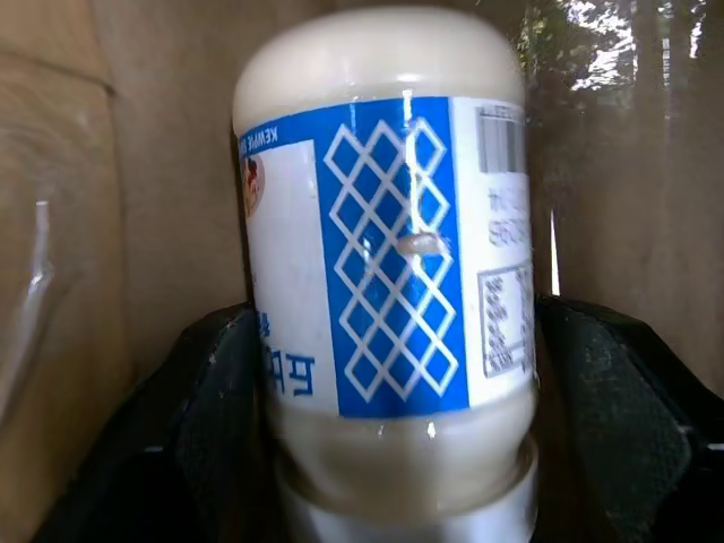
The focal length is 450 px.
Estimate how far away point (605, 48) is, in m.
0.106
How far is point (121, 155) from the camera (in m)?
0.093
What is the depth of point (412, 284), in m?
0.071
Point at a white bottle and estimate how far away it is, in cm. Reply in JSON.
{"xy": [378, 118], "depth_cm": 7.0}
